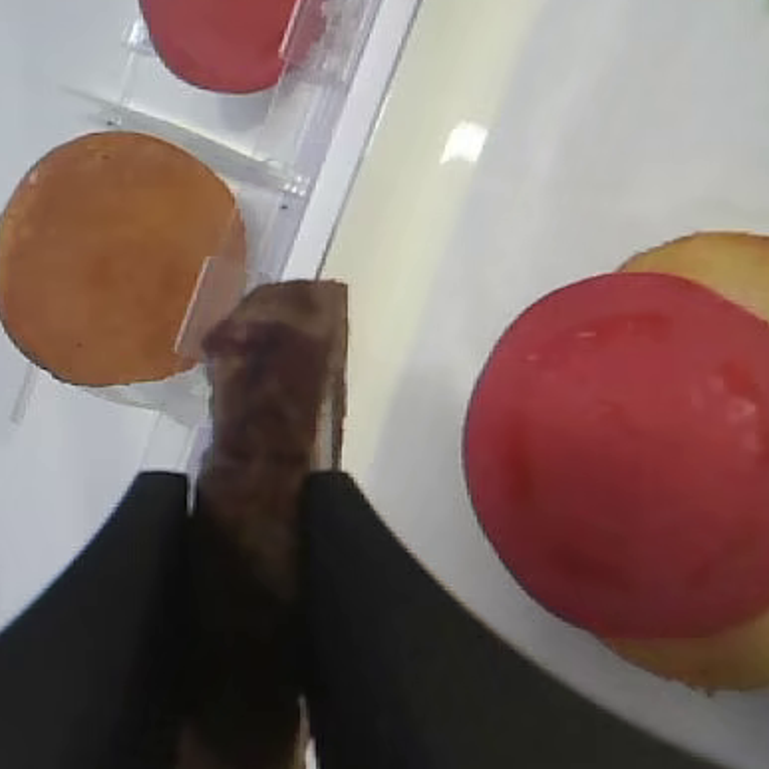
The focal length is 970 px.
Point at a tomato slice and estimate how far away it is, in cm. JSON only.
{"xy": [650, 452], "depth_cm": 21.1}
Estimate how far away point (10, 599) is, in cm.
48.6
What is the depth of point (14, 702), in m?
0.069
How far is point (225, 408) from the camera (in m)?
0.117
